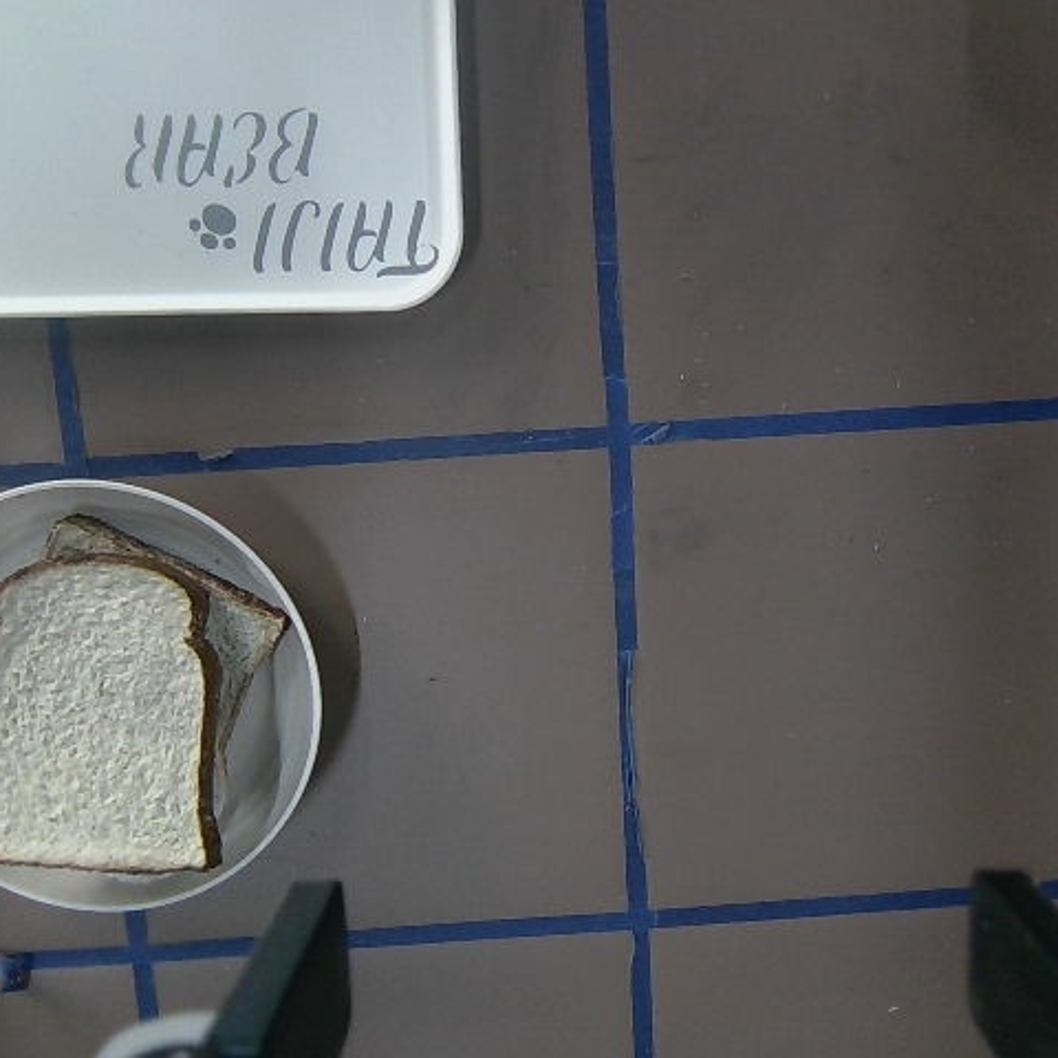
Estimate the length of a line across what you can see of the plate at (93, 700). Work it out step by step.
True size ≈ 19.6 cm
Endpoints: (93, 481), (93, 909)
Size in the image = 909 − 481 = 428 px
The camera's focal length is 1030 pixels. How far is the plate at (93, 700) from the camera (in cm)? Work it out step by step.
Depth = focal length × true size / size in the image = 1030 × 19.6 / 428 = 47.2 cm
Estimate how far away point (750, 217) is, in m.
0.451
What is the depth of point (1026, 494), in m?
0.475
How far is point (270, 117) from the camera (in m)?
0.437
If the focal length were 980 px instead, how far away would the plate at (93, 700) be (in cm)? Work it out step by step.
Depth = focal length × true size / size in the image = 980 × 19.6 / 428 = 44.9 cm
